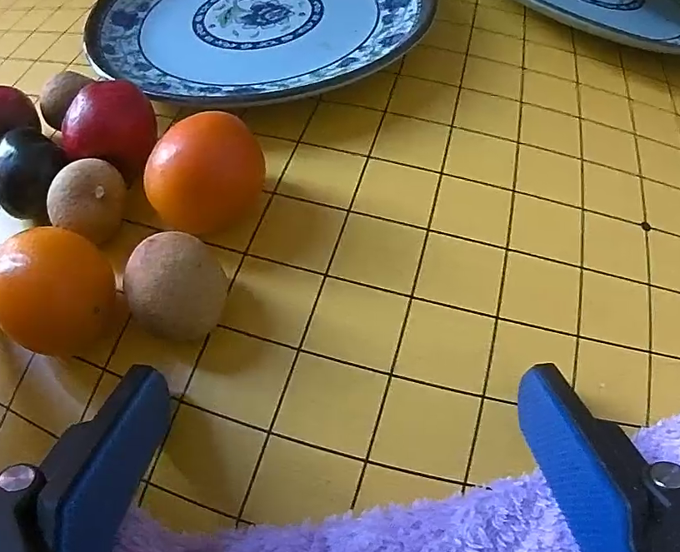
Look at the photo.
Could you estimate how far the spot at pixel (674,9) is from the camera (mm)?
about 210 mm
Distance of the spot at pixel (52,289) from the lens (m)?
about 0.106 m
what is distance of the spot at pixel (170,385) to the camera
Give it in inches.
about 4.8 in
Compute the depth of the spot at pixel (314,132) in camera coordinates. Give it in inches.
about 6.5 in
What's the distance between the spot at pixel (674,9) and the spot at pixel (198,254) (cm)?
about 27.5 cm
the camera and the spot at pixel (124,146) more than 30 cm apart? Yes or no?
no
